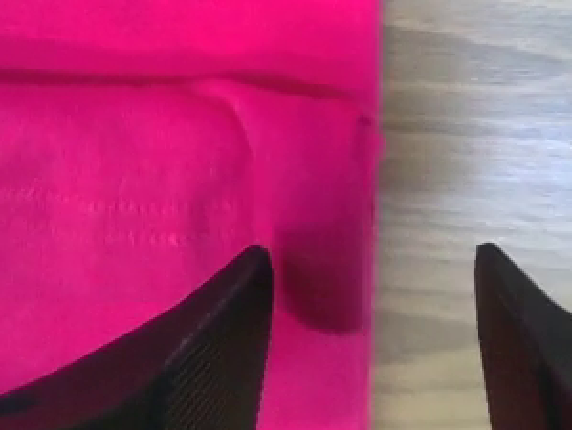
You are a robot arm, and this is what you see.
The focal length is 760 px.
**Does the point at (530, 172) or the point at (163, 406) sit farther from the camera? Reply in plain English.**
The point at (530, 172) is further.

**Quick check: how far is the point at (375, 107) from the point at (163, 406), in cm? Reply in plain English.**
The distance is about 10.0 centimetres.

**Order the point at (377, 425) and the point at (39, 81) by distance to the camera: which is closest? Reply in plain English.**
The point at (39, 81) is closest.

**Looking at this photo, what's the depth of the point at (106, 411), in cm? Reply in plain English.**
7.7 centimetres or so.

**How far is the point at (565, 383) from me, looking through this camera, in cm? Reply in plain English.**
Approximately 7.9 centimetres.

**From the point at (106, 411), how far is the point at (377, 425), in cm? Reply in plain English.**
I get 14.6 centimetres.

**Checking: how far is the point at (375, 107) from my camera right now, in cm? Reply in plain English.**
About 17.1 centimetres from the camera.

